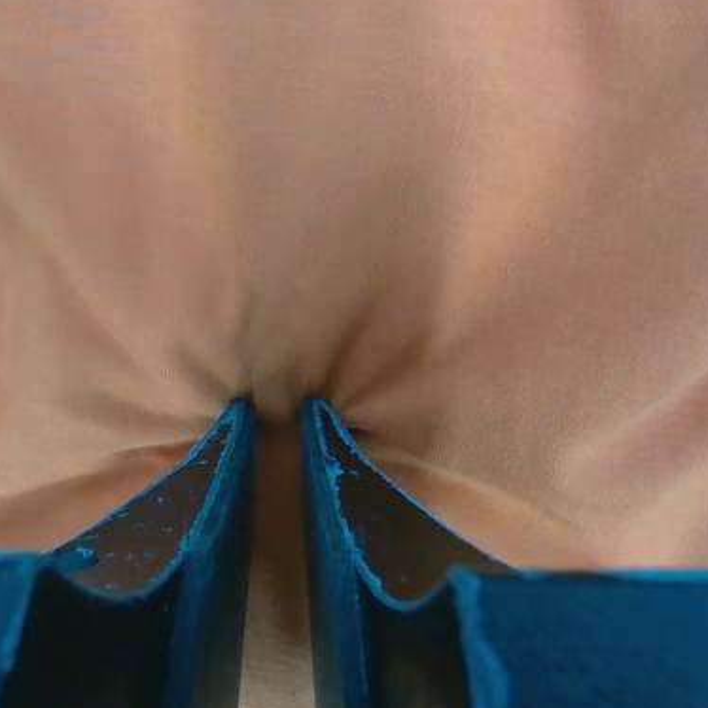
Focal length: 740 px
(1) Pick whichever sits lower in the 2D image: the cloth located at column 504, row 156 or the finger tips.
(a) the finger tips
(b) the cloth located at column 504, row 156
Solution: (a)
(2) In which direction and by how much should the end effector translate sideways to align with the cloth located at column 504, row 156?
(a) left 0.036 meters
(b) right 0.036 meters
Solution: (b)
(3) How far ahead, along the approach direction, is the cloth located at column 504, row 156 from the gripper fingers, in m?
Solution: 0.011 meters.
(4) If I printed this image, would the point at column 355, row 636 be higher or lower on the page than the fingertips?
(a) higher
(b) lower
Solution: (b)
